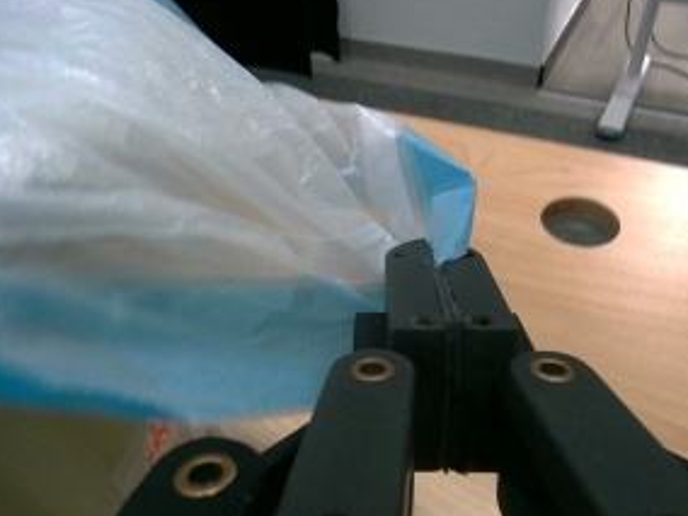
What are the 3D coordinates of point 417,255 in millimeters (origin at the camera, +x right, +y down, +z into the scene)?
(16, -1, 112)

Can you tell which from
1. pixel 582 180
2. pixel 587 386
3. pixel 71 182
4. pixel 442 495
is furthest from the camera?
pixel 582 180

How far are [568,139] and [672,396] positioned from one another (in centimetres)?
135.2

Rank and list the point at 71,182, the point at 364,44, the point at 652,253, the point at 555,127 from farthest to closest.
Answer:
the point at 364,44
the point at 555,127
the point at 652,253
the point at 71,182

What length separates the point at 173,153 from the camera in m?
0.117

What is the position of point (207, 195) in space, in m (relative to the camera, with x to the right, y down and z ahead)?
(-0.030, -0.014, 0.120)

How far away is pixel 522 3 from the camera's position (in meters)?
1.540

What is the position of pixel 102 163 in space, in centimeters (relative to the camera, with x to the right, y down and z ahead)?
(-4.8, -1.9, 10.8)

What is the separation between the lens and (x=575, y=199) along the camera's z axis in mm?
349

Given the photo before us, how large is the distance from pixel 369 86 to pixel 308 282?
176.0 centimetres

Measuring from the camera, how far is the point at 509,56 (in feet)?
5.481

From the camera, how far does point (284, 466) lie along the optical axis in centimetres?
6.4

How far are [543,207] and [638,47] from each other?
1.532 meters

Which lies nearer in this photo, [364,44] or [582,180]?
[582,180]

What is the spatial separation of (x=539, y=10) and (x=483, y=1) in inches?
6.77

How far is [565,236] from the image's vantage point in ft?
1.072

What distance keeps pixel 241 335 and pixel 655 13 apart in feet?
5.809

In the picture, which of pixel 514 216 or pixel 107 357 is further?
pixel 514 216

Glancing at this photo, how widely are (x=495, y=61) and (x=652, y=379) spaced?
164.0 centimetres

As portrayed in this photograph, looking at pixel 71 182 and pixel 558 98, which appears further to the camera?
pixel 558 98

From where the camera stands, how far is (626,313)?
0.278 metres

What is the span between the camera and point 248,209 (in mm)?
125

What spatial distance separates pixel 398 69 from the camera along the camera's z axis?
72.27 inches
